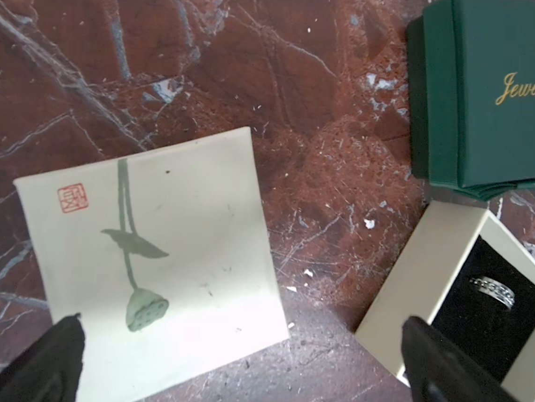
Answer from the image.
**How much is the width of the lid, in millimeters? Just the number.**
84

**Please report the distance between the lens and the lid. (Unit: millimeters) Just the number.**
123

